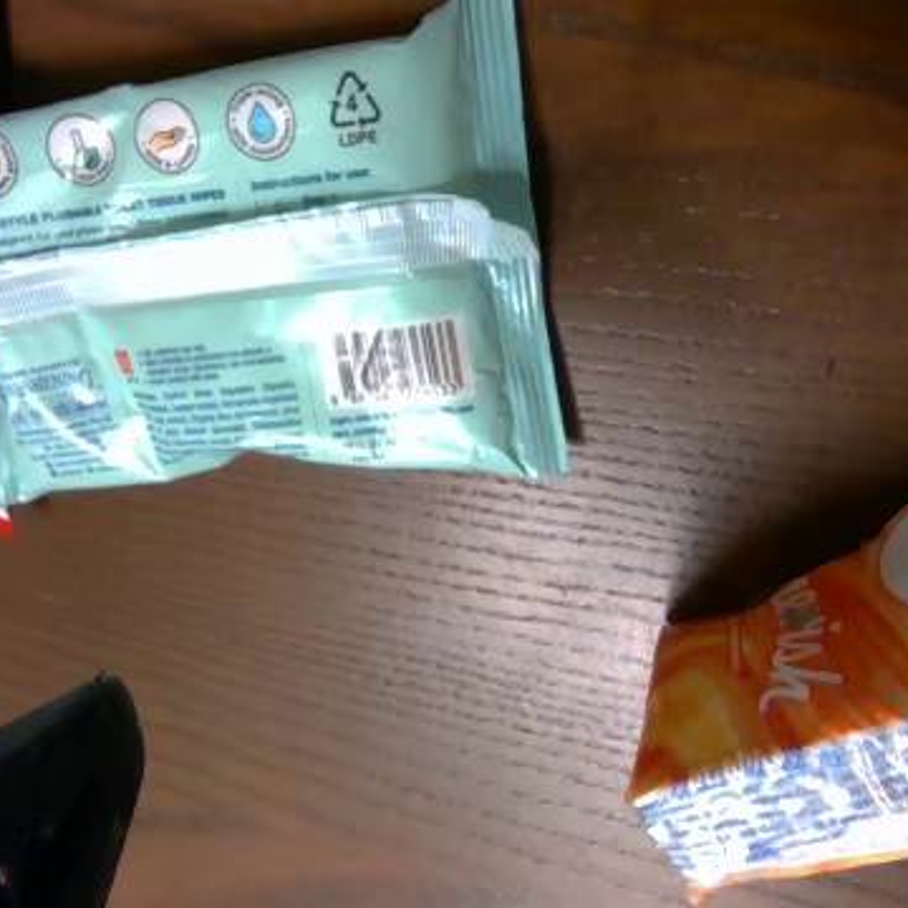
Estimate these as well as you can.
If the picture were flipped upside down, would the orange pocket tissue pack at (793, 785) be below the barcode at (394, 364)? Answer in JSON.

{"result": "no"}

Sweeping the orange pocket tissue pack at (793, 785) away from the wipes pack at (321, 336) means moving it which way in the image, left or right? Answer in JSON.

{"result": "right"}

If the orange pocket tissue pack at (793, 785) were pulled directly toward the barcode, would it move to the left or right in the image? Answer in JSON.

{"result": "left"}

